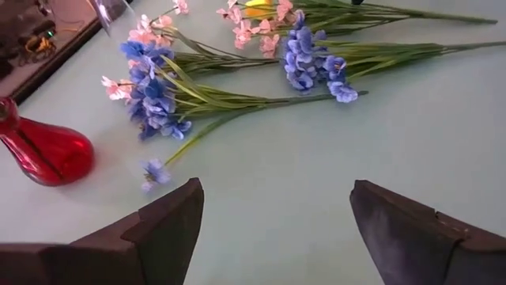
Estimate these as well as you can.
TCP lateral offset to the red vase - Left: 225 millimeters.
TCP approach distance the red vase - 151 millimeters.
